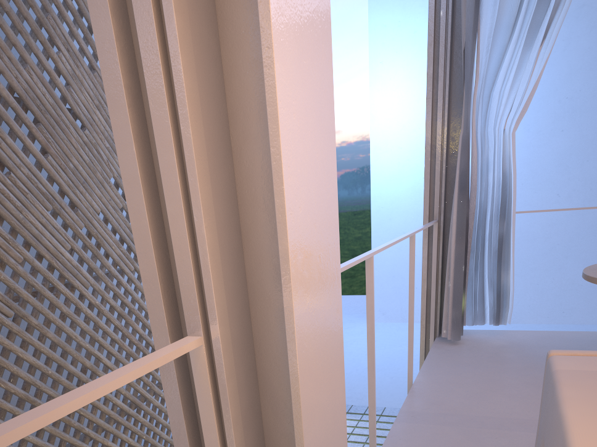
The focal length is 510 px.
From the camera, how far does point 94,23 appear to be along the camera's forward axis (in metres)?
0.51

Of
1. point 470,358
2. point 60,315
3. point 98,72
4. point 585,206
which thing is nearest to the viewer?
point 470,358

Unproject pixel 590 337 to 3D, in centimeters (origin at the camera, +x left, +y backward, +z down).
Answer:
(-120, -207, 44)

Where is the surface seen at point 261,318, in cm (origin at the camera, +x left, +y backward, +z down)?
(4, -55, 10)

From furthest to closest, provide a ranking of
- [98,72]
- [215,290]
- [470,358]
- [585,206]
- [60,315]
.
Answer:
[585,206], [98,72], [60,315], [470,358], [215,290]

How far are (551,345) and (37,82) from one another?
242 cm

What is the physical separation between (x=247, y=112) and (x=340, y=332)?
24 cm

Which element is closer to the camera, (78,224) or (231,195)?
(231,195)

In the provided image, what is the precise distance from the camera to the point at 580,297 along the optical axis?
762cm

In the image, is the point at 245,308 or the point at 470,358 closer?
the point at 245,308

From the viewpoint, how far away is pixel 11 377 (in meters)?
2.11

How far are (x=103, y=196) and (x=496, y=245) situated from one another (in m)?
1.95

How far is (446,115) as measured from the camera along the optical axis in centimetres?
221

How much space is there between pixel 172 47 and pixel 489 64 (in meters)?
1.89

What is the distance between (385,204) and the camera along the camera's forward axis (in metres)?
8.61

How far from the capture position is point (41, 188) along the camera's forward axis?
2.44m

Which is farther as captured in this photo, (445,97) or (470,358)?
(445,97)

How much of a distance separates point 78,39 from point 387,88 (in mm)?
6145

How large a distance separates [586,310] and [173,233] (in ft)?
27.6

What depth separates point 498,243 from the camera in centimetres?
214

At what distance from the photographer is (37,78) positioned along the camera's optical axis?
258 cm

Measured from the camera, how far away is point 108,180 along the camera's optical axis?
2.95 m

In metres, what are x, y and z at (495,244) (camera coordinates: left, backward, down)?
(-0.79, -2.16, 0.08)
